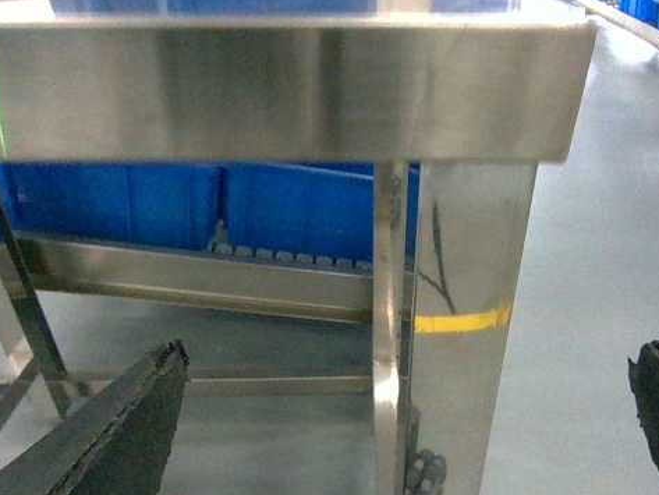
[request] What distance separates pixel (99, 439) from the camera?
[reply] Its depth is about 7.8 cm.
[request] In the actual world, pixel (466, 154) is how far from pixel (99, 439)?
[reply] ~14.5 cm
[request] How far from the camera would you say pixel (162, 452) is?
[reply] About 9.5 cm from the camera.
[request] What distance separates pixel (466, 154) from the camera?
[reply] Somewhere near 18.7 cm.
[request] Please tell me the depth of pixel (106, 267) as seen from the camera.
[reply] Approximately 95.2 cm.
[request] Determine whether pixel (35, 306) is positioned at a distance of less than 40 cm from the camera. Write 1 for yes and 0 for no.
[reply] 0
